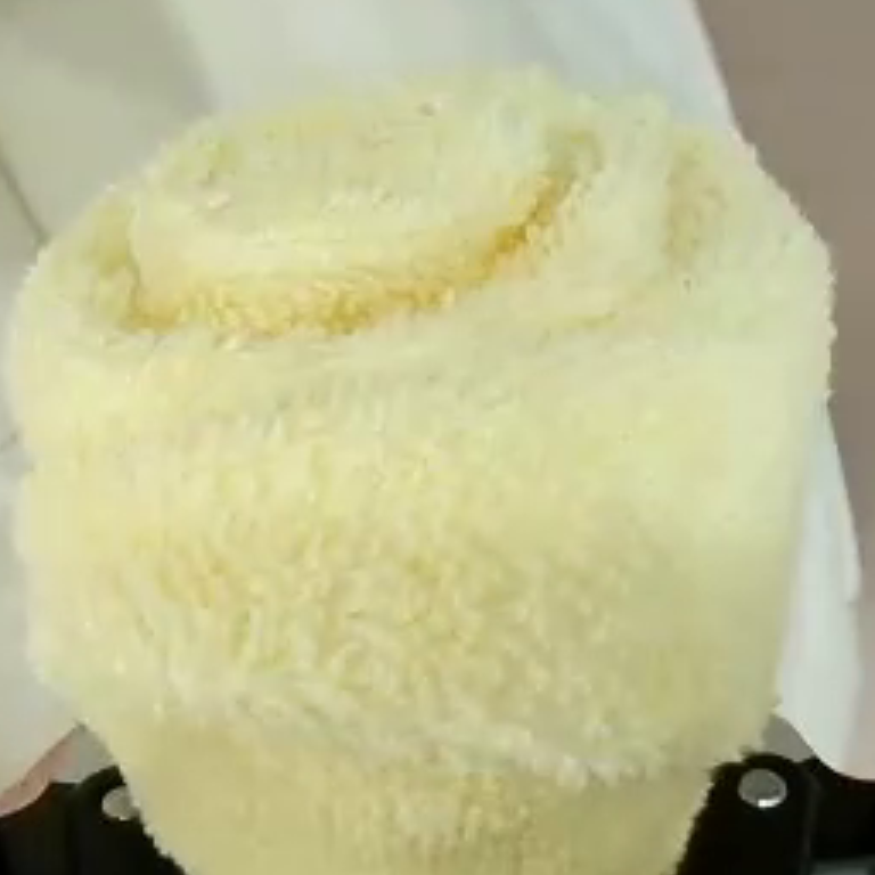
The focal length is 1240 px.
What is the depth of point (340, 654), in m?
0.089
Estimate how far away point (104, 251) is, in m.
0.102
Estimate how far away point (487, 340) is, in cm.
9.1
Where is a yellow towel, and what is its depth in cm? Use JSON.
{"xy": [418, 391], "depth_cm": 8.8}
